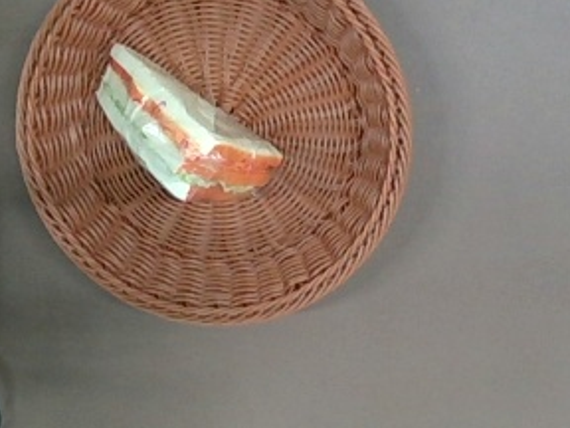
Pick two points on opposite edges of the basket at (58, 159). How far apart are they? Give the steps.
Physical size ≈ 29.3 cm
Edges: (16, 127), (410, 127)
Apparent size = 410 - 16 = 394 px
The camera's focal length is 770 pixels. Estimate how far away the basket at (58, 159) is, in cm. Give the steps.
Distance from the camera = focal length × physical size / apparent size = 770 × 29.3 / 394 = 57.3 cm
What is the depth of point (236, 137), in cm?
54.2
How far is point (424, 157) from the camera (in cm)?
62.4
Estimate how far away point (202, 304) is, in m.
0.607
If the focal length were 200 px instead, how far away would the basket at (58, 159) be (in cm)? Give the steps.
Distance from the camera = focal length × physical size / apparent size = 200 × 29.3 / 394 = 14.9 cm
